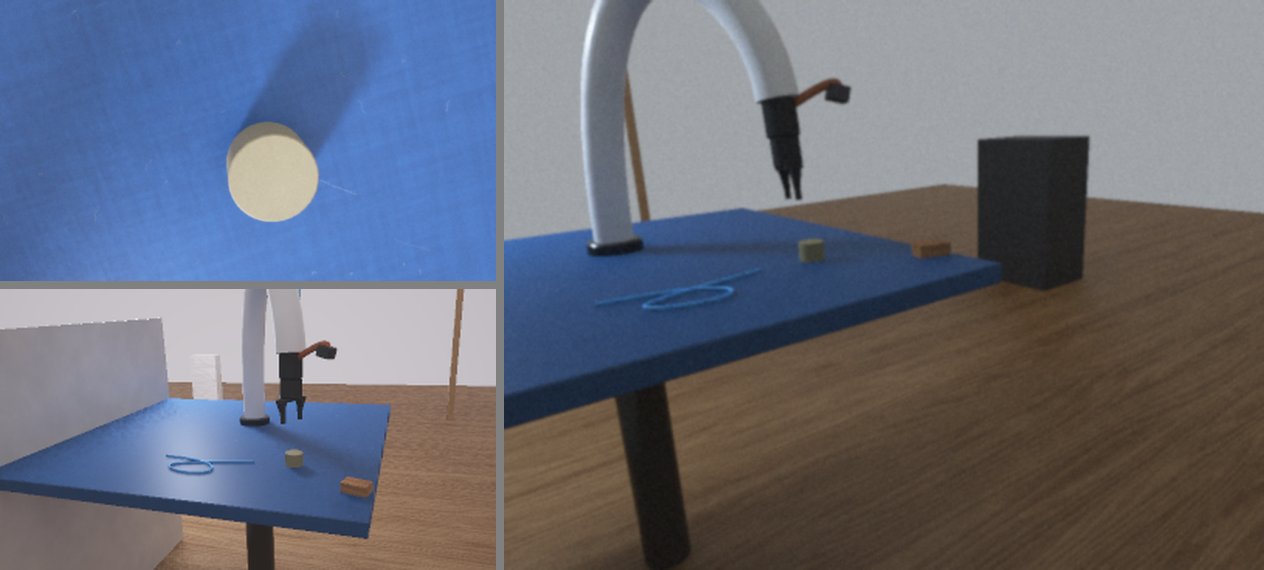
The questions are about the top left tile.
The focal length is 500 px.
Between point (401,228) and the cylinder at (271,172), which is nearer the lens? The cylinder at (271,172) is closest.
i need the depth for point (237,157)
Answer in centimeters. The depth is 20.3 cm.
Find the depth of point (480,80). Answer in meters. It's about 0.232 m away.
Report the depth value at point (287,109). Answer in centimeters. Looks like 22.9 cm.
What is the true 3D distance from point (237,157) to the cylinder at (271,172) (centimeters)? It's about 1.5 cm.
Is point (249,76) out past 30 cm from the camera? nope
